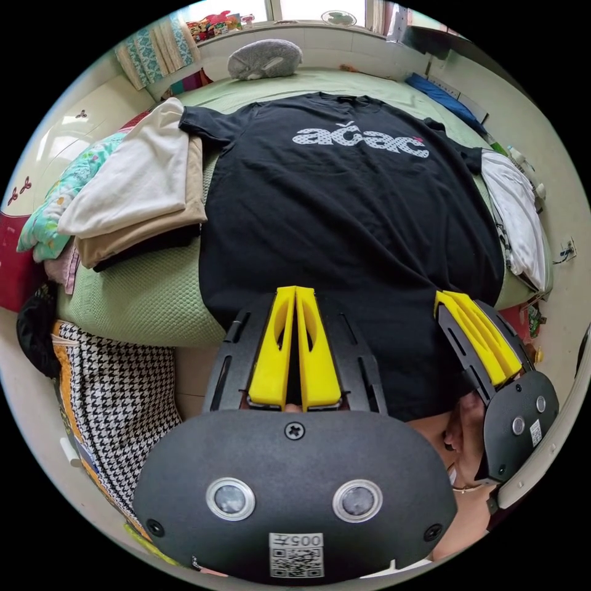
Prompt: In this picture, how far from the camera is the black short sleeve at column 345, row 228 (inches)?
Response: Roughly 8.6 inches

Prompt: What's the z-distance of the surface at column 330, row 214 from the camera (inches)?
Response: Roughly 8.8 inches

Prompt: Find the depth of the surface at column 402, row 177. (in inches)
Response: Roughly 9.3 inches

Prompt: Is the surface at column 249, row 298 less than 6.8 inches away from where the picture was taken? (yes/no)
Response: No

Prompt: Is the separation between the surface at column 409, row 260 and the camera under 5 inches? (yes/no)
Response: No

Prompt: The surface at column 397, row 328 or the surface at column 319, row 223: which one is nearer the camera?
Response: The surface at column 397, row 328

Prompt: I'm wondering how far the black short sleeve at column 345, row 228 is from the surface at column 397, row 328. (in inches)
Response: Roughly 5.8 inches

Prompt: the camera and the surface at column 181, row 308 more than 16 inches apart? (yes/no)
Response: No

